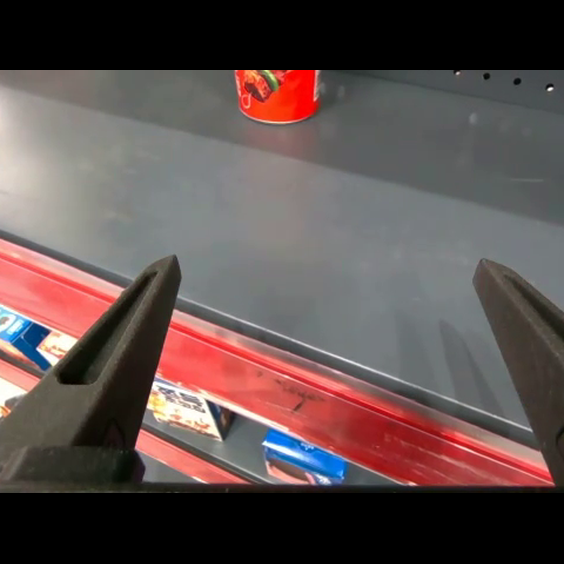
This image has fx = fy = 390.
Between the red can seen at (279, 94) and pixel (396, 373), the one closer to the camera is pixel (396, 373).
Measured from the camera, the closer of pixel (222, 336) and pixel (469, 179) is pixel (222, 336).
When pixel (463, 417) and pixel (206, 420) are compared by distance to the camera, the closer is pixel (463, 417).
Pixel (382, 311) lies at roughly two hundred twenty millimetres from the camera.
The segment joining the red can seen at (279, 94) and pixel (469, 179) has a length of one hundred seventy-four millimetres.
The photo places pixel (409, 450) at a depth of one hundred ninety millimetres.
